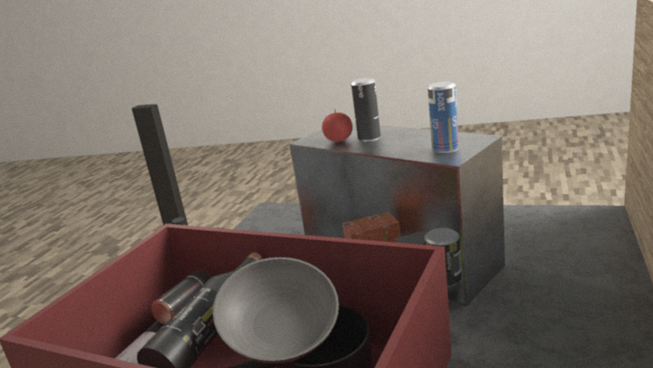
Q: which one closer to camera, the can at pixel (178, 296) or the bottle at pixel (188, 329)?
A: the bottle
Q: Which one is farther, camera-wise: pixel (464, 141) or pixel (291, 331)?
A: pixel (464, 141)
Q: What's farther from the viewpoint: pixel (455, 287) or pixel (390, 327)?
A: pixel (455, 287)
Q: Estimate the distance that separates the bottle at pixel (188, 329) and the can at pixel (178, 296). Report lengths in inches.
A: 8.4 inches
